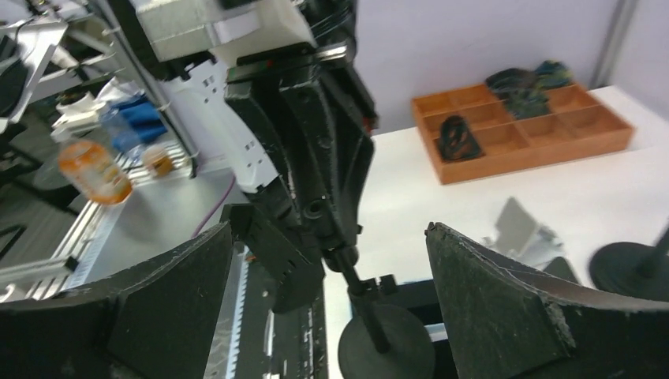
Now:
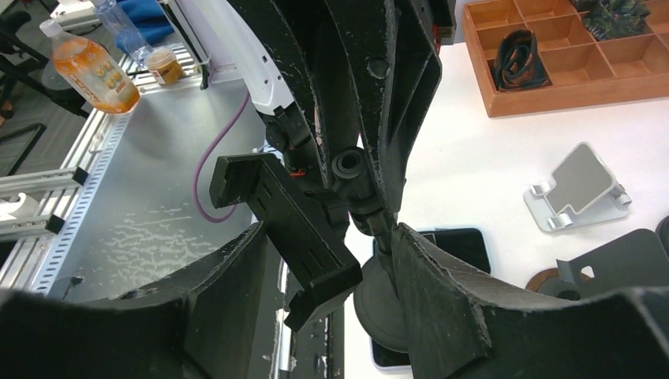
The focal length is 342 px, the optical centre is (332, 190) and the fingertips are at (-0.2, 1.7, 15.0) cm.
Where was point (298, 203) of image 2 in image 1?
[280, 229]
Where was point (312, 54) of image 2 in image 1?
[284, 137]
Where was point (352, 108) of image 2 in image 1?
[314, 170]
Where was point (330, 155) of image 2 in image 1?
[302, 206]
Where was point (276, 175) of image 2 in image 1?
[264, 215]
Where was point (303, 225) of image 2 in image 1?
[283, 244]
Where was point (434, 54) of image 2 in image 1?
[365, 135]
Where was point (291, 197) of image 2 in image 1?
[275, 227]
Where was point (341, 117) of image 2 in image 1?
[304, 177]
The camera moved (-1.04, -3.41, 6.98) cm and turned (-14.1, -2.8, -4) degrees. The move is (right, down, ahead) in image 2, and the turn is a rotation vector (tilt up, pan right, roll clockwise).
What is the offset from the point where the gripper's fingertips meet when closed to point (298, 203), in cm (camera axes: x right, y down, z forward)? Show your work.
Match in image 1: (280, 229)
Lens distortion: small
Corrected for the turn = (280, 229) rotated by (14.1, 2.8, 4) degrees = (297, 141)
Disparity in y = 141 − 203 = -62 px
Pixels from centre = 141 − 190 = -49 px
Depth = (focal length × move down − pixels from centre × move ahead) / disparity = (342 × (-3.41) − (-49) × 6.98) / (-62) = (-1166.22 − (-342.02)) / (-62) = -824.2 / (-62) = 13.3 cm
Right of the camera = (x − centre x) × depth / focal length = (298 − 332) × 13.3 / 342 = -1.3 cm
Down from the camera = (y − centre y) × depth / focal length = (203 − 190) × 13.3 / 342 = 0.5 cm
From the fingertips = (right, down, depth) − fingertips = (-1.3, 0.5, 13.3) − (-0.2, 1.7, 15.0) = (-1.1, -1.2, -1.7) cm
Between the fingers? no
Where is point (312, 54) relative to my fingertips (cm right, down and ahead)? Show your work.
Match in image 1: (284, 137)
Lens distortion: small
Corrected for the turn = (284, 137) rotated by (14.1, 2.8, 4) degrees = (305, 43)
Disparity in y = 43 − 54 = -11 px
Pixels from centre = 43 − 190 = -147 px
Depth = (focal length × move down − pixels from centre × move ahead) / disparity = (342 × (-3.41) − (-147) × 6.98) / (-11) = (-1166.22 − (-1026.06)) / (-11) = -140.16 / (-11) = 12.7 cm
Right of the camera = (x − centre x) × depth / focal length = (312 − 332) × 12.7 / 342 = -0.7 cm
Down from the camera = (y − centre y) × depth / focal length = (54 − 190) × 12.7 / 342 = -5.1 cm
From the fingertips = (right, down, depth) − fingertips = (-0.7, -5.1, 12.7) − (-0.2, 1.7, 15.0) = (-0.5, -6.8, -2.3) cm
Between the fingers? no
